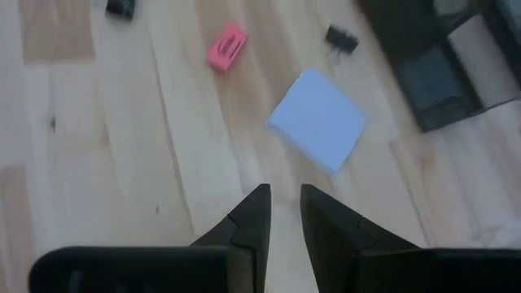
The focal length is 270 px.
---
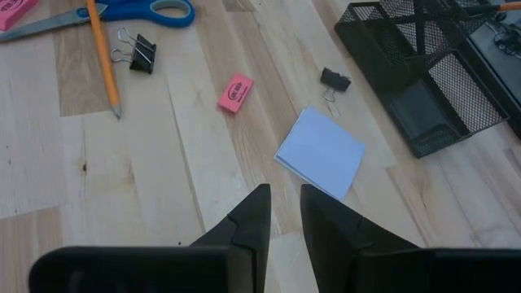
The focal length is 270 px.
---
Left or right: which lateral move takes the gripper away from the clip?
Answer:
right
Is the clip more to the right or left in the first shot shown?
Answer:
right
